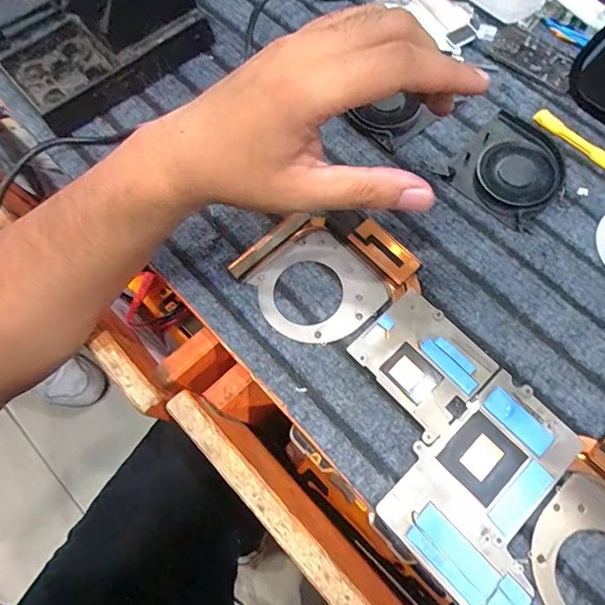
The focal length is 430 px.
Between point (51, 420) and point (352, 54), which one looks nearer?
point (352, 54)

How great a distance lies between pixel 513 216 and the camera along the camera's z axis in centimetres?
31.7

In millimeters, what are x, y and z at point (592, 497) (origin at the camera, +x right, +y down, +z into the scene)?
(178, 120, 245)

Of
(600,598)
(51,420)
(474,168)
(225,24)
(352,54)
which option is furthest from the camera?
(51,420)

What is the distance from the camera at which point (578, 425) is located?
26.3cm

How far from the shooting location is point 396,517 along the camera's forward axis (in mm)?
250

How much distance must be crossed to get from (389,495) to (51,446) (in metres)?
1.073

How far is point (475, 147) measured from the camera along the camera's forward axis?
1.122 feet

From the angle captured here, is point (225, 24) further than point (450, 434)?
Yes

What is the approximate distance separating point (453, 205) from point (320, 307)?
5.26 inches

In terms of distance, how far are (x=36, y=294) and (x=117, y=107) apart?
0.645ft

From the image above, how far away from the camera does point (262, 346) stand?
0.991ft

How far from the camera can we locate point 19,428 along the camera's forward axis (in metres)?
1.060

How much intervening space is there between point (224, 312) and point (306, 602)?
0.820 m

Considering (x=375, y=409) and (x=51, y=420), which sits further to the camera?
(x=51, y=420)

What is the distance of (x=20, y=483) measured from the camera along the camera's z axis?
3.521ft

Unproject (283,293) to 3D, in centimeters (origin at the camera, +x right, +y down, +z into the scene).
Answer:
(-1.2, -0.6, 31.3)

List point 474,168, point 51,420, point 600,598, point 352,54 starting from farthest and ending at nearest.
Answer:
point 51,420
point 474,168
point 600,598
point 352,54

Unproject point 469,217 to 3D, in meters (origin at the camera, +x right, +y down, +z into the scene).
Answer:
(0.130, -0.066, 0.323)

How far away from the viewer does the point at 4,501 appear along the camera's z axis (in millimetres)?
1066

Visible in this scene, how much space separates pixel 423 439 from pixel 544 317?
4.91 inches

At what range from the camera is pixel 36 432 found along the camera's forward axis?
3.521 ft

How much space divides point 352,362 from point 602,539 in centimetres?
18.4
